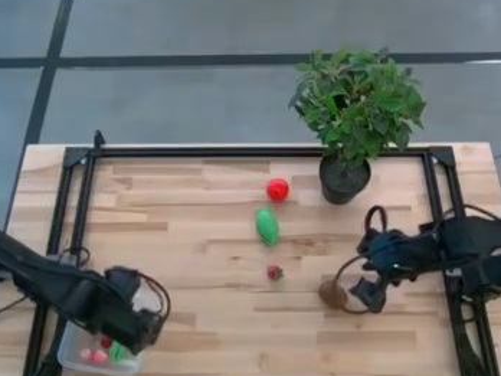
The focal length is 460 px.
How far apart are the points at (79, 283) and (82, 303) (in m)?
0.03
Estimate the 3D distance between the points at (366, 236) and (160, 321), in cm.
40.4
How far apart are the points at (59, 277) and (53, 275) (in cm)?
0.8
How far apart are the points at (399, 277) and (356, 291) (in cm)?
8.3
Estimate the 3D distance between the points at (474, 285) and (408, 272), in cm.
18.6
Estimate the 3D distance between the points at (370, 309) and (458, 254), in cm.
18.9
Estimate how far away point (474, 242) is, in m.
0.71
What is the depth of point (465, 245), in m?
0.71
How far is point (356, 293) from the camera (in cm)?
82.4
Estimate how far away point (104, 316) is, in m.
0.71
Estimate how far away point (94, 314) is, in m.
0.70
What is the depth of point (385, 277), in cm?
84.8
